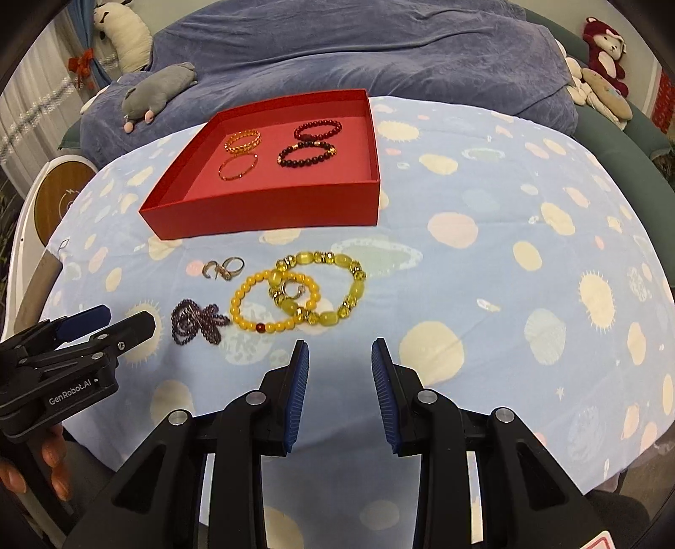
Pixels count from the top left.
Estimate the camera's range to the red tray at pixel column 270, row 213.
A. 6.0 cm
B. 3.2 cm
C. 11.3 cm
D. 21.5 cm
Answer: D.
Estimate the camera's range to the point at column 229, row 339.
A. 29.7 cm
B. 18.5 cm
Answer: B.
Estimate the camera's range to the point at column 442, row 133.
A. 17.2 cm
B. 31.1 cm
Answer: B.
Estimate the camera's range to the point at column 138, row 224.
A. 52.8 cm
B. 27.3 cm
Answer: B.
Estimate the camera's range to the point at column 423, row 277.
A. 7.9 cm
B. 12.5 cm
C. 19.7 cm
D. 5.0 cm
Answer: C.
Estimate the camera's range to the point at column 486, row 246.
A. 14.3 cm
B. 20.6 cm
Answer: B.
